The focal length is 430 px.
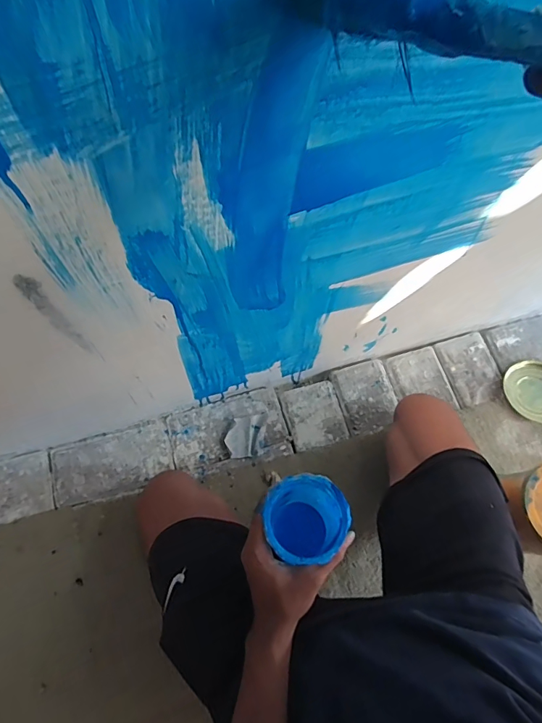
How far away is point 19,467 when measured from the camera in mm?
765

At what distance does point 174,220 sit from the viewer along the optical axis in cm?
37.3

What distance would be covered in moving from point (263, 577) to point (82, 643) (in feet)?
1.313

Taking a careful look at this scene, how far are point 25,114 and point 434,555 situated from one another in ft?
1.948

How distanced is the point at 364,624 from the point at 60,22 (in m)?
0.537

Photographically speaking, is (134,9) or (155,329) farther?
(155,329)

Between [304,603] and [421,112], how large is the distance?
469 mm

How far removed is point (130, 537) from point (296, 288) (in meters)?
0.508

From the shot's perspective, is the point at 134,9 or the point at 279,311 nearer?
the point at 134,9

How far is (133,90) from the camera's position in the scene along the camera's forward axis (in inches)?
10.45

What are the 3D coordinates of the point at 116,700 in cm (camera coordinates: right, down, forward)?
(-22.7, 49.9, 62.9)

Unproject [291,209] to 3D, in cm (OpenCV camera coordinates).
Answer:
(1.9, -14.2, 40.0)

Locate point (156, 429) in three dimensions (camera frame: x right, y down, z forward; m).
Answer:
(-0.213, 0.126, 0.793)

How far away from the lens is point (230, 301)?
1.698 feet

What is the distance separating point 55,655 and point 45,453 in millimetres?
319

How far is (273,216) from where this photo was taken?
0.402 meters

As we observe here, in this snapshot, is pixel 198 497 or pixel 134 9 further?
pixel 198 497

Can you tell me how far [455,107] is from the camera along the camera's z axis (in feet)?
1.136

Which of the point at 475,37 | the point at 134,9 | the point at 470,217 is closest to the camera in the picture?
the point at 475,37

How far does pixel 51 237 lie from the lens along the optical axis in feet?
1.159

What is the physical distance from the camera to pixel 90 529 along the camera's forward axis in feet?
2.340

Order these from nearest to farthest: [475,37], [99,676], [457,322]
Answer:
[475,37] < [99,676] < [457,322]

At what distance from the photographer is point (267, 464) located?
0.765 m
